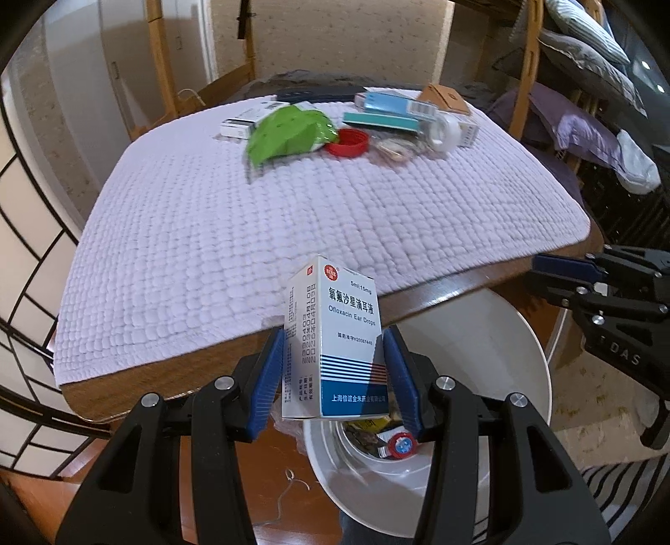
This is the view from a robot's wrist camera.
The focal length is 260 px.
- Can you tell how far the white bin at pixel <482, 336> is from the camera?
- Approximately 29.5 centimetres.
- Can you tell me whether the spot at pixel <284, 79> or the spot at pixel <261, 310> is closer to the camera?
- That's the spot at pixel <261, 310>.
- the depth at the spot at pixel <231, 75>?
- That's 136.5 centimetres.
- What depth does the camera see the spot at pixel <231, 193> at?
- That's 21.5 centimetres.
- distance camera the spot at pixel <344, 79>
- Looks like 143.5 centimetres.
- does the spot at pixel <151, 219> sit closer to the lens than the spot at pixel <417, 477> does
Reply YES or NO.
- YES
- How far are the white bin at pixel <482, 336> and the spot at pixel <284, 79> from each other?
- Approximately 182.6 centimetres.
